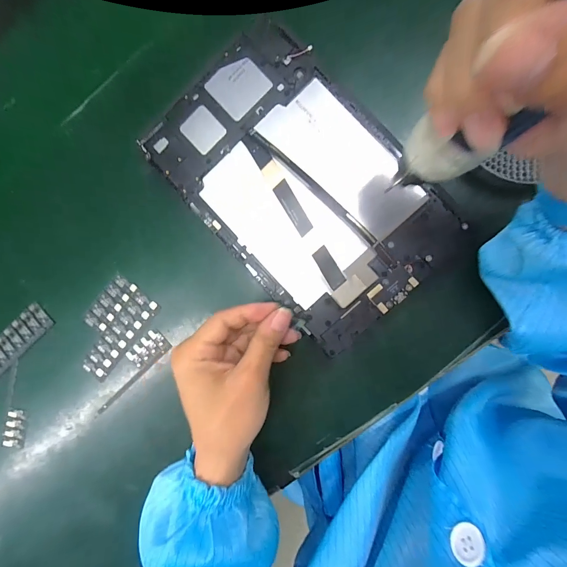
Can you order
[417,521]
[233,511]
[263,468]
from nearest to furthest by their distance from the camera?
1. [233,511]
2. [417,521]
3. [263,468]

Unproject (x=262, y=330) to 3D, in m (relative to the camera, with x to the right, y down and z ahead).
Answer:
(-0.015, 0.033, 0.230)

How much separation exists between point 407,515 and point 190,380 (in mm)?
190

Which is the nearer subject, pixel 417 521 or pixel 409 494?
pixel 417 521

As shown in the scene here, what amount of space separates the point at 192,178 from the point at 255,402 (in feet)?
0.59

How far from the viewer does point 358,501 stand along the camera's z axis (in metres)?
0.25

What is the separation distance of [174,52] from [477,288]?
1.035ft

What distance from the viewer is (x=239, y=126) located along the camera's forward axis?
0.862 ft

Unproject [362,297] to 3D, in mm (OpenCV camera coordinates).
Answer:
(63, 11, 258)

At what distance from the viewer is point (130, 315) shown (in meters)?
0.30

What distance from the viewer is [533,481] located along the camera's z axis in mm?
225

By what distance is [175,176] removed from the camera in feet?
0.88

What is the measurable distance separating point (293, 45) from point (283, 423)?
0.32m

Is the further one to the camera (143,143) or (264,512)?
(143,143)

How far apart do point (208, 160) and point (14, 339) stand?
0.25 meters

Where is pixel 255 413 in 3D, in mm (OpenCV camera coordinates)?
(-18, 85, 213)

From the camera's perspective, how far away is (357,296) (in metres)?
0.26

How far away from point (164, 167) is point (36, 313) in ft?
0.62

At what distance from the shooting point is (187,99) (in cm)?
26.6

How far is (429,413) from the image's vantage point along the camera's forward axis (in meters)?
0.35

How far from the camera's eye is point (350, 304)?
0.26 m

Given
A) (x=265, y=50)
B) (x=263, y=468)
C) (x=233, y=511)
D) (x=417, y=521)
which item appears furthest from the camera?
(x=263, y=468)

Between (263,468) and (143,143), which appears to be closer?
(143,143)
